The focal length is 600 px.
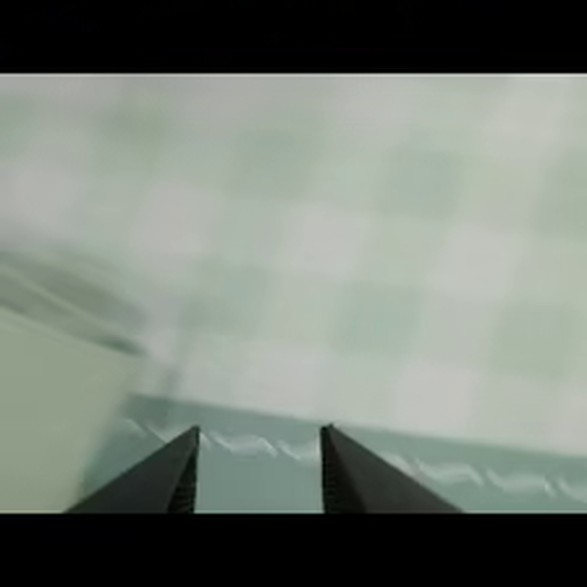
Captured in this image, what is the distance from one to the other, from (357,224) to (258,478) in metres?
0.14

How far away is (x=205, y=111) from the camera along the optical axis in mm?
325

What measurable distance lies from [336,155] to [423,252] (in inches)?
2.67

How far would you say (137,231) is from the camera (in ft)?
1.05

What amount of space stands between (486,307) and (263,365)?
0.376 ft

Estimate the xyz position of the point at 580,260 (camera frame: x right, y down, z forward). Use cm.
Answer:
(15.9, -3.3, 29.4)

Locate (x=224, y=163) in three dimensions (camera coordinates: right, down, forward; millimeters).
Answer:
(-16, -87, 320)

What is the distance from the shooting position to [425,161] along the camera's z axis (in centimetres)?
30.6

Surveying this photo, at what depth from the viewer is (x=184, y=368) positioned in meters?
0.31

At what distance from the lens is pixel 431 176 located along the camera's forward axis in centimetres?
30.6

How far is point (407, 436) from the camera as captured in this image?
0.987 feet

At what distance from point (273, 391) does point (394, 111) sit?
15.7cm

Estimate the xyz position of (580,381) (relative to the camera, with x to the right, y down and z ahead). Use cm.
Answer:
(15.8, 2.6, 29.3)

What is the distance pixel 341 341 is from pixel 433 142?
0.368 ft

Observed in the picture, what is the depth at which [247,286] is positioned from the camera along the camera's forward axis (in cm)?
31.1

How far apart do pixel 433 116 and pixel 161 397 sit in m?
0.20

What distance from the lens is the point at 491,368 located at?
29.8 cm

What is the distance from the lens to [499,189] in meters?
0.30
